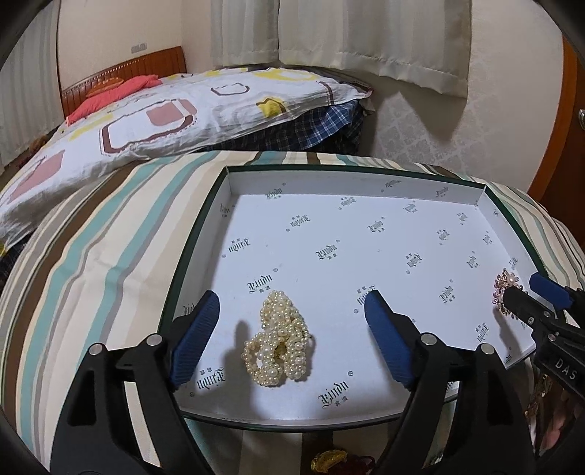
1. How far is the spot at <349, 414> from me, looking through this camera?
approx. 9.4 cm
2. Measure the straight-line distance from the spot at <326, 245> to the spot at <418, 287>.
approx. 8.4 cm
3. How far from the camera would you say the spot at <256, 80> is?
approx. 63.8 cm
4. how far away is the spot at <118, 173> from the camera in this shot
approx. 30.7 cm
